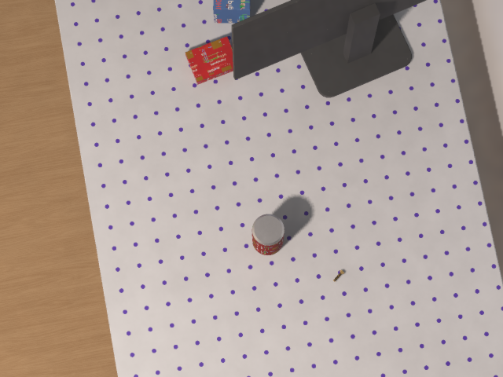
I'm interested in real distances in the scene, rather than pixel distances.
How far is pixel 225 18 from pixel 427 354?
83.9 centimetres

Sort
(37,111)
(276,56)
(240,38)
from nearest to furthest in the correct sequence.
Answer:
1. (240,38)
2. (276,56)
3. (37,111)

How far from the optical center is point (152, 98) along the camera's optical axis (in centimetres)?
357.5

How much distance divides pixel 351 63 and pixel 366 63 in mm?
32

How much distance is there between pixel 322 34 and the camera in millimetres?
3391

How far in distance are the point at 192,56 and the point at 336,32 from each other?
0.341m

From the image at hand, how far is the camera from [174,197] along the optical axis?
3.528 meters

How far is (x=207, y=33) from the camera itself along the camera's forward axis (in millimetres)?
3607

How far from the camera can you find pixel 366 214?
3.519 meters

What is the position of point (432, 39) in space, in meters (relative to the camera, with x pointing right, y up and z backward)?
(0.394, 0.324, -3.603)

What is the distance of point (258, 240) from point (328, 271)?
0.196m

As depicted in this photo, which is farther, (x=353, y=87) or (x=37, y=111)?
(x=37, y=111)

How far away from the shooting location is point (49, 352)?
13.356 ft

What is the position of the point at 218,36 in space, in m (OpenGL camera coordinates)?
(-0.073, 0.331, -3.605)

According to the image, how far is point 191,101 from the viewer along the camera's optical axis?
357.3 centimetres

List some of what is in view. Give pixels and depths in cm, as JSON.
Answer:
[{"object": "monitor", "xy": [325, 41], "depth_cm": 344.5}, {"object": "box", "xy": [211, 60], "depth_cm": 356.8}]

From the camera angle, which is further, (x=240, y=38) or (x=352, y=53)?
(x=352, y=53)

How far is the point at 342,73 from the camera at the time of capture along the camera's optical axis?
3.577m
